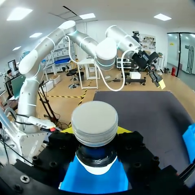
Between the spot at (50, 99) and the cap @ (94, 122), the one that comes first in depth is the cap @ (94, 122).
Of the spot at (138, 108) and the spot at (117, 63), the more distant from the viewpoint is the spot at (117, 63).
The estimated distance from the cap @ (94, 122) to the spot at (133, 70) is 8.7 feet.
